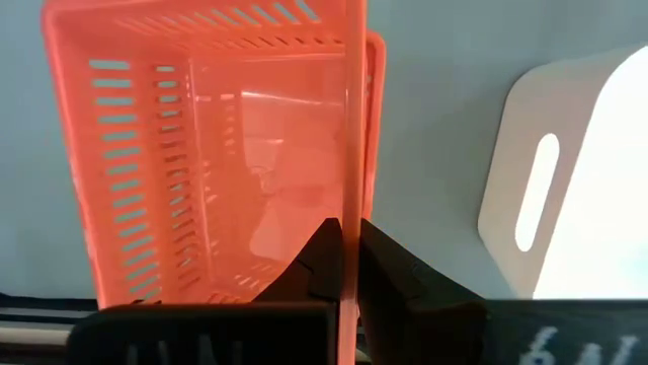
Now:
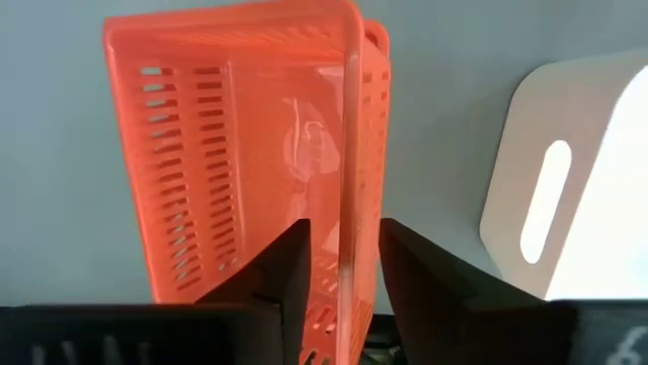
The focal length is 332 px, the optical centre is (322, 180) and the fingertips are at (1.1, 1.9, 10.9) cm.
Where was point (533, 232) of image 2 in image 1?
[525, 225]
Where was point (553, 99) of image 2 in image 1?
[544, 97]
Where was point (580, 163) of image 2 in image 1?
[566, 157]
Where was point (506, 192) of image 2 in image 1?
[501, 187]
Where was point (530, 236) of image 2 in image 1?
[523, 229]
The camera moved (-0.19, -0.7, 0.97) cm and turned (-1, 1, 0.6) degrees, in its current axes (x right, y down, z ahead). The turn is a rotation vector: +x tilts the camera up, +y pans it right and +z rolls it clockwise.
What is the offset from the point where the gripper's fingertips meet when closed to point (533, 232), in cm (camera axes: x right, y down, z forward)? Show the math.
Same point in image 1: (525, 225)
Lens distortion: small
With the camera's turn undone = (525, 225) rotated by (1, -1, -0.6) degrees = (517, 217)
Shift in x = 517 - 533 = -16 px
Pixels from centre = 517 - 322 = 195 px
Depth = (focal length * move right - pixels from centre * move ahead) / shift = (332 * (-0.19) - 195 * 0.97) / (-16) = (-63.08 - 189.15) / (-16) = -252.23 / (-16) = 15.8 cm
Right of the camera ~ 10.2 cm
Down from the camera ~ 2.5 cm
From the fingertips = (right, down, depth) - fingertips = (10.2, 2.5, 15.8) - (1.1, 1.9, 10.9) = (9.1, 0.6, 4.9) cm
If I closed now, would that point be between the fingertips? no
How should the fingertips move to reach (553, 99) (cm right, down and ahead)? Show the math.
Same point in image 1: (544, 97)
Lens distortion: small
With the camera's turn undone = (544, 97) rotated by (1, -1, -0.6) degrees = (536, 90)
Shift in x = 536 - 553 = -17 px
Pixels from centre = 536 - 322 = 214 px
Depth = (focal length * move right - pixels from centre * move ahead) / shift = (332 * (-0.19) - 214 * 0.97) / (-17) = (-63.08 - 207.58) / (-17) = -270.66 / (-17) = 15.9 cm
Right of the camera = (x - centre x) * depth / focal length = (553 - 322) * 15.9 / 332 = 11.1 cm
Down from the camera = (y - centre y) * depth / focal length = (99 - 180) * 15.9 / 332 = -3.9 cm
From the fingertips = (right, down, depth) - fingertips = (11.1, -3.9, 15.9) - (1.1, 1.9, 10.9) = (10.0, -5.8, 5.0) cm
If I closed now, would that point be between the fingertips? no
